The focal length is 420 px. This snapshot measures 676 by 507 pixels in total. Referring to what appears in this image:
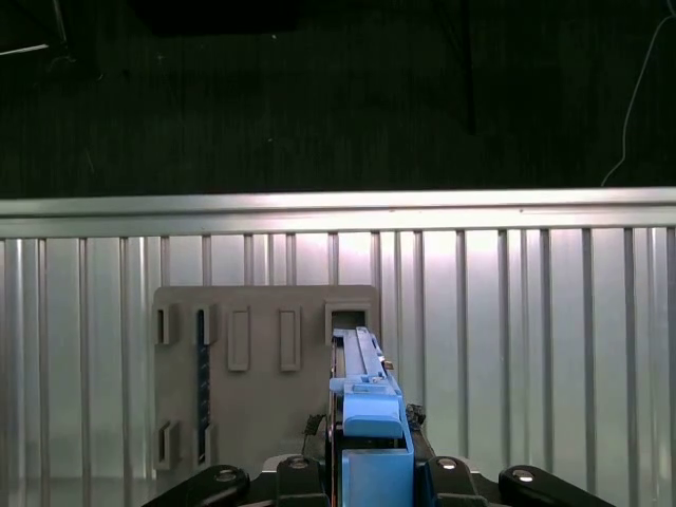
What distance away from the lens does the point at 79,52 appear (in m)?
1.21

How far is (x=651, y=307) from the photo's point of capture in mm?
388

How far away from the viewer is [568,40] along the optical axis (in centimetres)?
120.9

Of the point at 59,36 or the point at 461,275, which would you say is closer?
the point at 461,275

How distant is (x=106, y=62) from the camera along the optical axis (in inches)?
47.92

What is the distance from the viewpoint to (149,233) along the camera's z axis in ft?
1.28

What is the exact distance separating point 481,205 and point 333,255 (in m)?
0.14

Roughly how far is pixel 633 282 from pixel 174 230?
17.04 inches

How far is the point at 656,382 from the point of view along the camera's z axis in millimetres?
388

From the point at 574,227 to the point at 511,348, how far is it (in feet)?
0.42

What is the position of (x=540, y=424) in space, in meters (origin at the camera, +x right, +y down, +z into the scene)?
(0.190, 0.156, 0.389)

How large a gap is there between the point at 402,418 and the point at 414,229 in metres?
0.28

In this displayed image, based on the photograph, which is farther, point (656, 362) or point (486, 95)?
point (486, 95)

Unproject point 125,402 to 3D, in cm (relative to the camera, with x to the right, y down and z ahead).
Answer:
(-20.1, 13.6, 39.1)

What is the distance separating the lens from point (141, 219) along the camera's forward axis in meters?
0.39

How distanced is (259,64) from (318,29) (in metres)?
0.20

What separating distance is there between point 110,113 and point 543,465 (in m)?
1.35

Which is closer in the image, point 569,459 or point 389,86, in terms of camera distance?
point 569,459

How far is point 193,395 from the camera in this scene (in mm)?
381

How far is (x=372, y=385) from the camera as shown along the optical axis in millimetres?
150

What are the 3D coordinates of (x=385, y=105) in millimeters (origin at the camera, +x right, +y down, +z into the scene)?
(136, -445, 1211)
